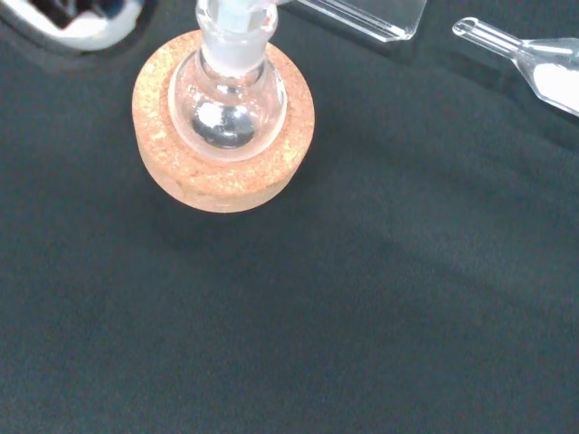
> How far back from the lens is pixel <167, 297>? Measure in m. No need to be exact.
0.24 m
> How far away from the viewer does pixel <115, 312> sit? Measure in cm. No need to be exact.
24 cm
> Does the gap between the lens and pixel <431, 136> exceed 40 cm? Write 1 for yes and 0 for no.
0
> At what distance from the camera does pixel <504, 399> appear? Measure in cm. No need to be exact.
26 cm
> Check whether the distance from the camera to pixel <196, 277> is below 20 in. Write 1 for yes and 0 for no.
1
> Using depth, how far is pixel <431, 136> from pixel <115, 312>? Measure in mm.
179 mm
